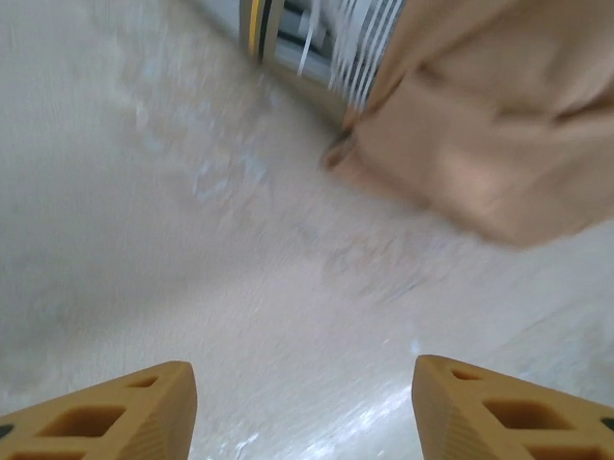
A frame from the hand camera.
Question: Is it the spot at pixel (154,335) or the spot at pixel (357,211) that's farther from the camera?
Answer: The spot at pixel (357,211).

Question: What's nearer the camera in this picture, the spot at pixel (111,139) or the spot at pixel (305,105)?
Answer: The spot at pixel (111,139).

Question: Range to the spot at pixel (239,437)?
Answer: About 18.7 centimeters.

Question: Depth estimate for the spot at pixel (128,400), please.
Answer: About 7.2 centimeters.

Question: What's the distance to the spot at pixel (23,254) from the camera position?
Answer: About 17.0 centimeters.

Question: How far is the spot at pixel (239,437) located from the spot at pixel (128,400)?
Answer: About 13.3 centimeters.

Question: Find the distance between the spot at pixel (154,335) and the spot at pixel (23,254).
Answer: About 6.6 centimeters.

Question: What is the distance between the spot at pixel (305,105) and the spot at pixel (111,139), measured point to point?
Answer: About 10.5 centimeters.

